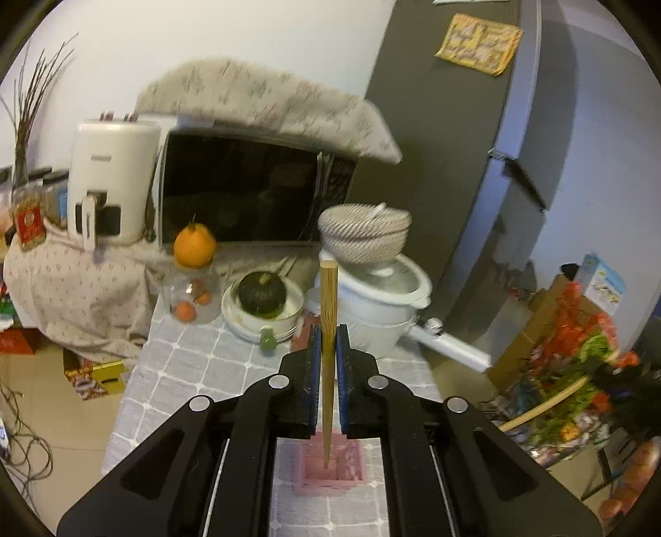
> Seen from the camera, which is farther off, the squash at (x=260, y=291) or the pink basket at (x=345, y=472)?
squash
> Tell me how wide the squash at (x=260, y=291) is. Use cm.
10.3
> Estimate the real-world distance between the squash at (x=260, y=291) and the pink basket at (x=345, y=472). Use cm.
35.0
